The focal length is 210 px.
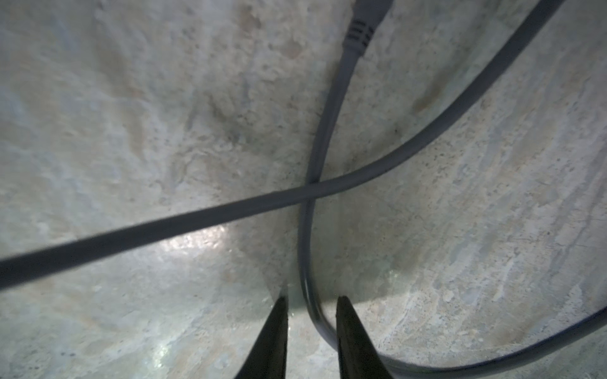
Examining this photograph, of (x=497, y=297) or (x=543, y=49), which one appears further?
(x=497, y=297)

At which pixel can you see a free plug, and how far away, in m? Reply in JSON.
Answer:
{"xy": [358, 33], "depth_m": 0.063}

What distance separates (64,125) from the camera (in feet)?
0.21

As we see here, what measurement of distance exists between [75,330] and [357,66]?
0.15 m

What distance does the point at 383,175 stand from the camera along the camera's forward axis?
0.279 ft

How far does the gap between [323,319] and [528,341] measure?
0.471 feet

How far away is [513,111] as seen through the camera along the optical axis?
8.3 cm

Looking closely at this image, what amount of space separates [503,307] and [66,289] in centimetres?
21.1

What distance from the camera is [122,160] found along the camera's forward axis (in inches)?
2.76

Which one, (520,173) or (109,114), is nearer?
(109,114)

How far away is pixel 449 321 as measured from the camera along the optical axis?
0.394 ft

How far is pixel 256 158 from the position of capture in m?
0.08

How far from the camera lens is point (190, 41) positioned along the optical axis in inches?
2.45

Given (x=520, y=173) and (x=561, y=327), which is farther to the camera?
(x=561, y=327)

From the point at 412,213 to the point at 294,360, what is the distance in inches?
3.79

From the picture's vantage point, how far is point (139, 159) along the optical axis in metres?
0.07

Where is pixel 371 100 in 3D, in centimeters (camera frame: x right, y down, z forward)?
(2.2, -2.8, 7.4)

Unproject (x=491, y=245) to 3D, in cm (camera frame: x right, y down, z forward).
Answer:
(9.0, 2.7, 10.5)
